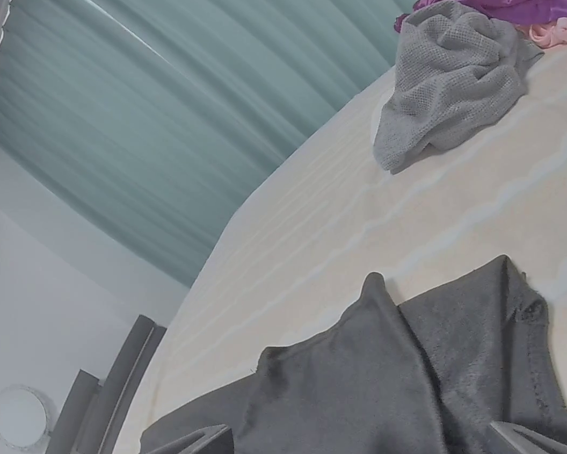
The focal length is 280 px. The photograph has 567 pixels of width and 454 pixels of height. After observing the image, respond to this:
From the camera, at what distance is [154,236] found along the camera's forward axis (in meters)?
2.353

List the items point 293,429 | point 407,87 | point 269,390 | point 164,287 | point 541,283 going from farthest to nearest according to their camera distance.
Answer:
point 164,287, point 407,87, point 269,390, point 293,429, point 541,283

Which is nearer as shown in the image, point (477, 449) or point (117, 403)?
point (477, 449)

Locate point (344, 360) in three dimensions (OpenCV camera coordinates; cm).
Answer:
(3.5, 8.0, 15.3)

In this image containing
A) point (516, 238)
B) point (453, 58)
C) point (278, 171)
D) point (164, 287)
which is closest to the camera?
point (516, 238)

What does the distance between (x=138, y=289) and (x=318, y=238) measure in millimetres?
2455

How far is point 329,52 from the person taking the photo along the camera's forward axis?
131.2 cm

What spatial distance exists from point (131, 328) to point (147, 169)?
126.1 centimetres

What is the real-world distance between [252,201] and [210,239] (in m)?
1.050

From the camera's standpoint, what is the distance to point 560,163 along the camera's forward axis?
121mm

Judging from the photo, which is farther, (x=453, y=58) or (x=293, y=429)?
(x=453, y=58)

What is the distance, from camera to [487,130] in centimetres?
20.7

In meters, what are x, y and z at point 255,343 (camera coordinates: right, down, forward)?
(-0.035, 0.129, 0.302)

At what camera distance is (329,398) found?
0.460 ft

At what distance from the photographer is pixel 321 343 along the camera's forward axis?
0.613 ft

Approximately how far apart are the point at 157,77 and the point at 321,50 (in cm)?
93.1

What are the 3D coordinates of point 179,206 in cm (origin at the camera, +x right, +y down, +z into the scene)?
(-77.4, -16.6, 210.8)

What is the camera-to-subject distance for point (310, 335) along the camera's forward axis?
223 millimetres

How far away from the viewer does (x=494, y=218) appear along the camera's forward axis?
0.142 meters

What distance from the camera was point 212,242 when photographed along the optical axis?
223.7cm

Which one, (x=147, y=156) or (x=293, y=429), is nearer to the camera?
(x=293, y=429)

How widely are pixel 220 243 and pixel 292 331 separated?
100.2 centimetres

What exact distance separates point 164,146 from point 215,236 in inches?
29.48
